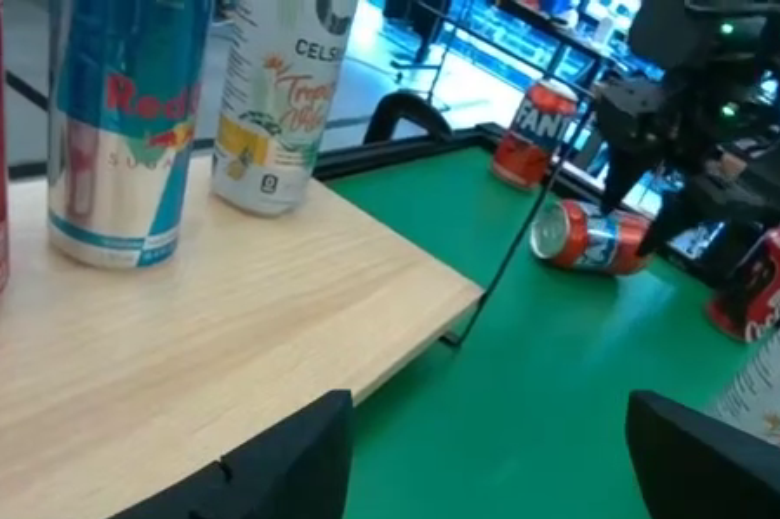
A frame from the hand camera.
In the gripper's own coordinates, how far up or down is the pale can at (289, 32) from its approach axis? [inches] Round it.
up 4 inches
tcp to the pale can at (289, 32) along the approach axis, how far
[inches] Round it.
approximately 8 inches
